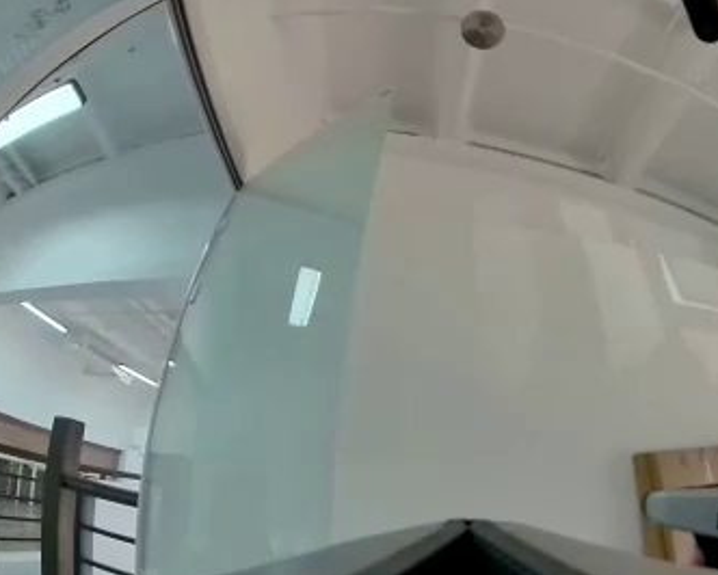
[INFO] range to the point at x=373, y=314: 1.54 m
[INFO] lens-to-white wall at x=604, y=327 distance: 1.34 m
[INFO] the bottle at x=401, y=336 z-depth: not in the image
